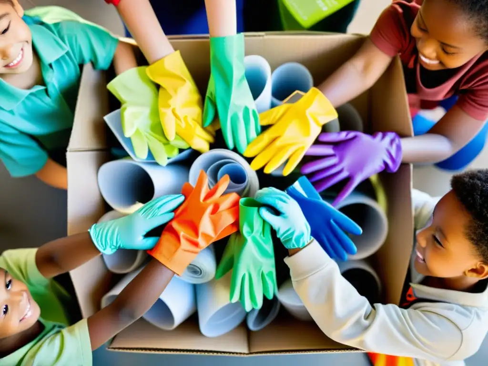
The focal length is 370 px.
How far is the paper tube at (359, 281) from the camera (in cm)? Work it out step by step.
Edge pixels: (340, 261), (379, 302)
Actual span ≈ 11.4 cm
Span in pixels = √((379 − 340)² + (302 − 261)²) = 57 px
Depth = focal length × actual span / span in pixels = 370 × 11.4 / 57 = 74.0 cm
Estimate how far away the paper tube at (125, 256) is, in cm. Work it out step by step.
Edge pixels: (100, 217), (133, 270)
Actual span ≈ 11.9 cm
Span in pixels = √((133 − 100)² + (270 − 217)²) = 62 px
Depth = focal length × actual span / span in pixels = 370 × 11.9 / 62 = 71.0 cm
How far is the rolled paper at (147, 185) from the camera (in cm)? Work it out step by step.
Edge pixels: (97, 173), (187, 181)
Actual span ≈ 16.9 cm
Span in pixels = √((187 − 97)² + (181 − 173)²) = 90 px
Depth = focal length × actual span / span in pixels = 370 × 16.9 / 90 = 69.5 cm
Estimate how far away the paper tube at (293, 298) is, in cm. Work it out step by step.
Edge pixels: (287, 279), (310, 320)
Actual span ≈ 8.9 cm
Span in pixels = √((310 − 287)² + (320 − 279)²) = 47 px
Depth = focal length × actual span / span in pixels = 370 × 8.9 / 47 = 70.1 cm
